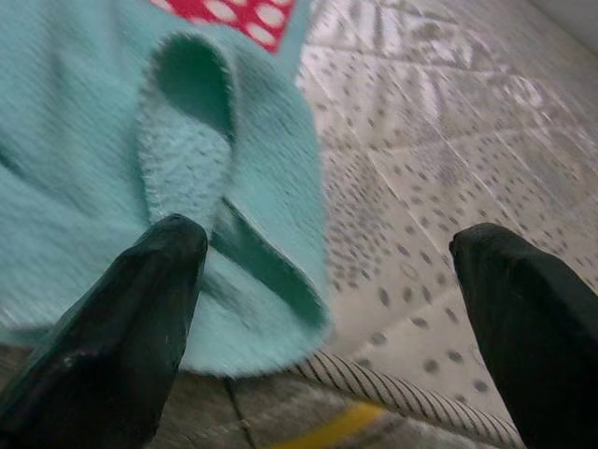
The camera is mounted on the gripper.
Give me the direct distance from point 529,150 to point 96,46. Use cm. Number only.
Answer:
40.6
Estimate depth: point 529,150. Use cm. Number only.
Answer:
39.2
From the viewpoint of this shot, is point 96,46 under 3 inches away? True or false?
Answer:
false
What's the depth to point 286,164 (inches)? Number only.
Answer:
5.4
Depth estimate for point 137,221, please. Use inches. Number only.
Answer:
4.0
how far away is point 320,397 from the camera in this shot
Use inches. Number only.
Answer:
5.2
